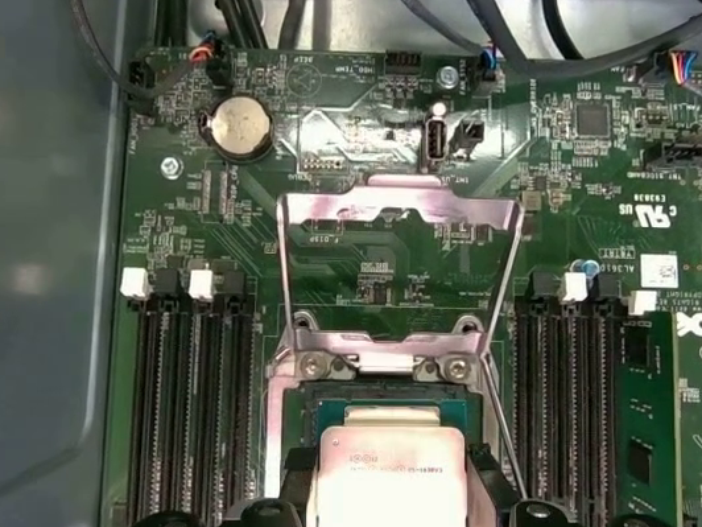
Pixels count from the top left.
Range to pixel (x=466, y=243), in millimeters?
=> Pixel (x=466, y=243) sits about 178 millimeters away.
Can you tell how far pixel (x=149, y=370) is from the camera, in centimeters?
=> Close to 17.1 centimeters.
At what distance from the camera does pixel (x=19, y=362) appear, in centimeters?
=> The depth is 13.0 centimeters.
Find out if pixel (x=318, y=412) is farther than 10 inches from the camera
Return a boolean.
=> false
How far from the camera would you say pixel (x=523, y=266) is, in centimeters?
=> The camera is 17.7 centimeters from pixel (x=523, y=266).
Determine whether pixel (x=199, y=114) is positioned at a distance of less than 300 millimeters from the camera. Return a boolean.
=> true
